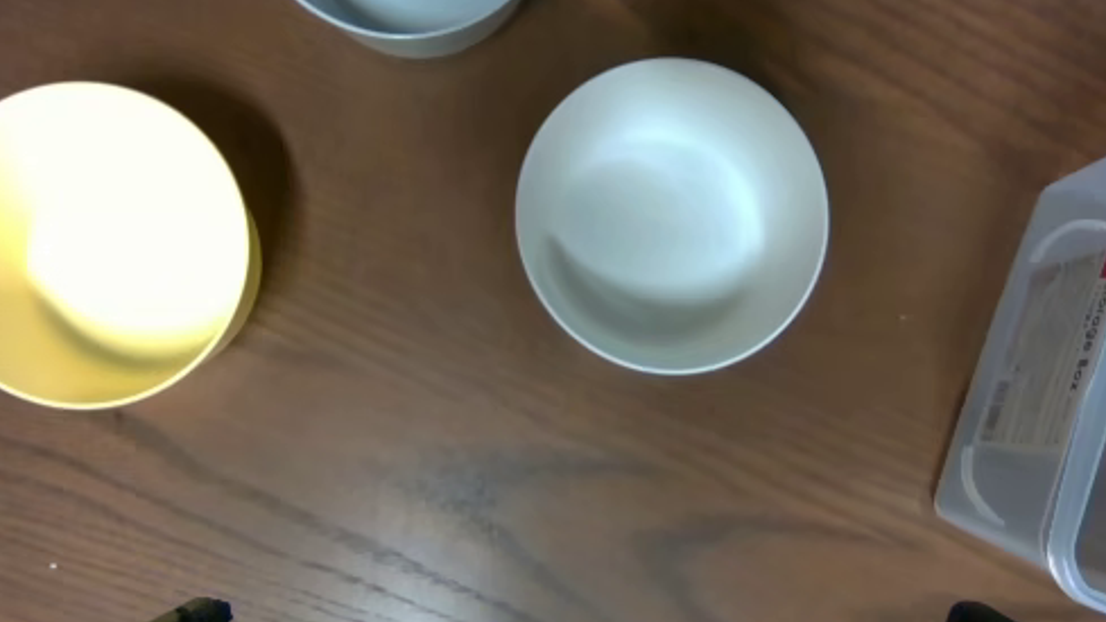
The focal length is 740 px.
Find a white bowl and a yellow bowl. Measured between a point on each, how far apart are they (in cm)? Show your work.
White bowl: at (672, 186), depth: about 32.1 cm
Yellow bowl: at (84, 243), depth: about 30.6 cm
Gap in the image plane: about 25.0 cm
Depth gap = 32.1 - 30.6 = 1.5 cm
Distance = sqrt(gap in the image plane^2 + depth gap^2) = sqrt(25.0^2 + 1.5^2) = 25.0 cm
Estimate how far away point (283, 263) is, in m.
0.314
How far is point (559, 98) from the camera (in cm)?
32.1
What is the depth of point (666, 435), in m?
0.323
